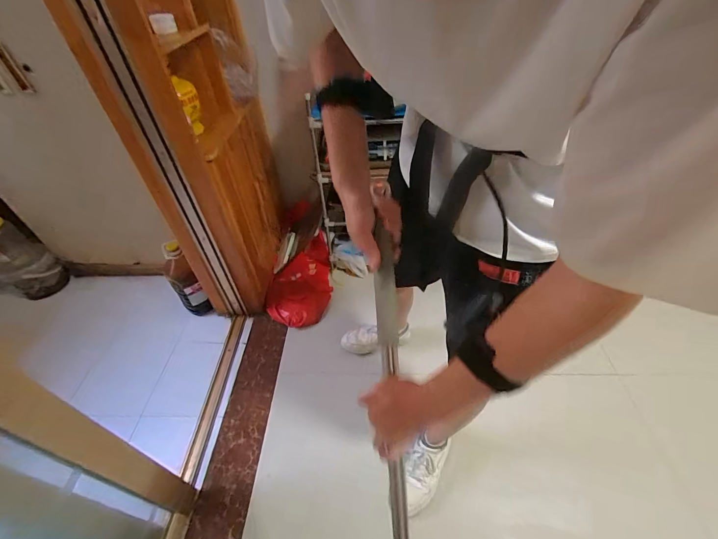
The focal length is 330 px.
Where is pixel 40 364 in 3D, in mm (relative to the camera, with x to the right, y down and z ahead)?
(-1215, 365, 1269)

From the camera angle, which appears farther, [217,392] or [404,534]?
[217,392]

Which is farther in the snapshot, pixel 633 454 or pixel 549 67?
pixel 633 454

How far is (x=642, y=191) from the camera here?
0.175 meters

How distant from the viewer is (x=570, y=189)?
202 mm

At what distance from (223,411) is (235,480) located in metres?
0.222

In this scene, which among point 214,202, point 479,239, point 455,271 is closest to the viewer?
point 479,239

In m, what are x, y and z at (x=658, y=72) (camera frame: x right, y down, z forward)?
(0.135, -0.089, 0.150)

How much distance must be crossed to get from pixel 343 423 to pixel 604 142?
1.240 metres

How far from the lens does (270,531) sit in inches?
36.63

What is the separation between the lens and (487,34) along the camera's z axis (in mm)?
197

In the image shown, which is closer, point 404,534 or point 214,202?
point 404,534

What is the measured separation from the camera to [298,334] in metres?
1.358

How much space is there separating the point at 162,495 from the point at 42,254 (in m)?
1.092

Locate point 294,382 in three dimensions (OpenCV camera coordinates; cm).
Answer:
(-24.0, 42.3, 124.4)

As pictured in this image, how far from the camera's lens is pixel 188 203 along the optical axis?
98.8cm

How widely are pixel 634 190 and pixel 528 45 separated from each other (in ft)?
0.329

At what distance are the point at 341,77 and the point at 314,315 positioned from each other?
1.063 meters

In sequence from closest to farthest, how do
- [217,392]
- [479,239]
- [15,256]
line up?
[479,239], [217,392], [15,256]

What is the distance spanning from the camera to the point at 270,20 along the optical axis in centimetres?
109.7

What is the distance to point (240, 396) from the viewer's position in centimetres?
115.7

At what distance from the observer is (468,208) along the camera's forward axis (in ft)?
1.574

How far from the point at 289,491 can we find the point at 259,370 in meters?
0.402
